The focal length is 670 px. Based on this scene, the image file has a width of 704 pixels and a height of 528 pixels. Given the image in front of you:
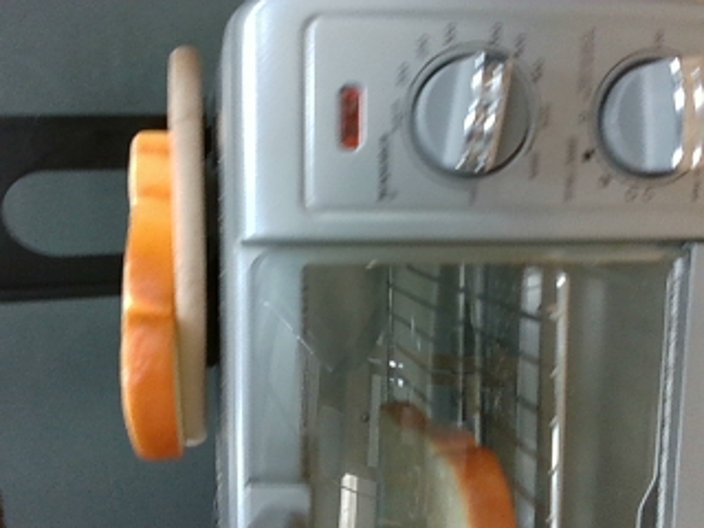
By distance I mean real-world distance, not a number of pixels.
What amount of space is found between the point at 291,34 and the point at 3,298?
0.911ft

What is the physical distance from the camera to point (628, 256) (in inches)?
9.17

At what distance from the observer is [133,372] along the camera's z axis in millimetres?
271

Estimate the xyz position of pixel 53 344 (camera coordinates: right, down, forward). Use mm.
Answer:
(-247, 65, 542)

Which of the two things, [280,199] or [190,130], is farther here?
[190,130]

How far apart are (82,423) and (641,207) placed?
0.50 metres

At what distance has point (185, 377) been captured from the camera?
0.29 meters

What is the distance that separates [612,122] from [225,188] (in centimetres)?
13.4

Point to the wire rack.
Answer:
(496, 331)

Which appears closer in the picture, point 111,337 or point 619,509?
point 619,509

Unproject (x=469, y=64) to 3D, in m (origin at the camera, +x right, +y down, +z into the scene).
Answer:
(0.032, -0.060, 0.206)

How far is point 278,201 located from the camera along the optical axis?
0.22m

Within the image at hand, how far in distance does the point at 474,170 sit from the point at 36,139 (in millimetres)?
252

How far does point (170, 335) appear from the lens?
275 millimetres

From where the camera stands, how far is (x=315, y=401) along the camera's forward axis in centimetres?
23.9

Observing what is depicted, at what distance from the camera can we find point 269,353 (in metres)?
0.23

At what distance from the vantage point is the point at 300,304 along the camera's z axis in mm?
230

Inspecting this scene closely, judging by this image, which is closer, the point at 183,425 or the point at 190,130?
the point at 190,130
